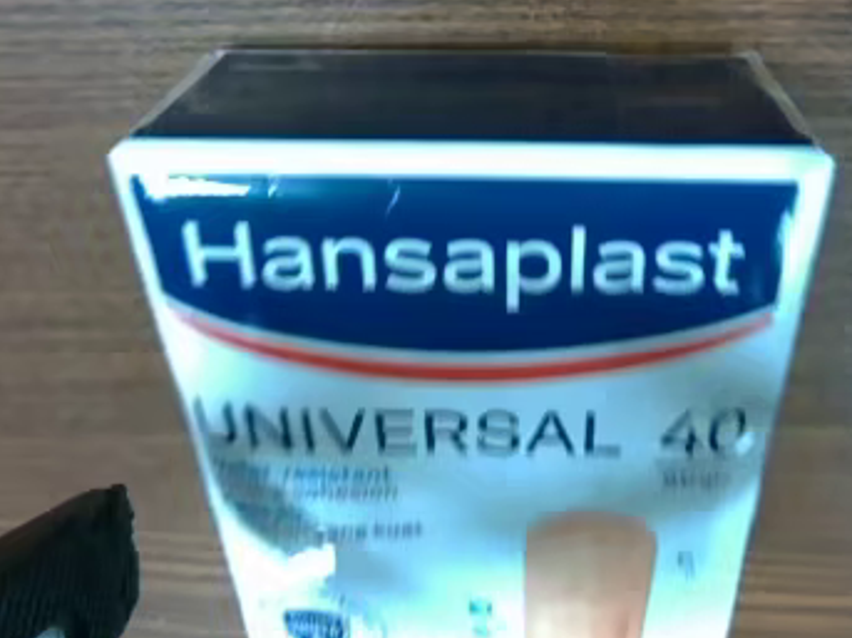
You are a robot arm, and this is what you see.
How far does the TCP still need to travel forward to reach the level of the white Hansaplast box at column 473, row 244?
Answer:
1.1 centimeters or so.
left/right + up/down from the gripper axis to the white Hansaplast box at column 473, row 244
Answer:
It's 0.5 centimeters left and 3.2 centimeters up.
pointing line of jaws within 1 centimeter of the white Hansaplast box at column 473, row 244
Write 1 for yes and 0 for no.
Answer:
0
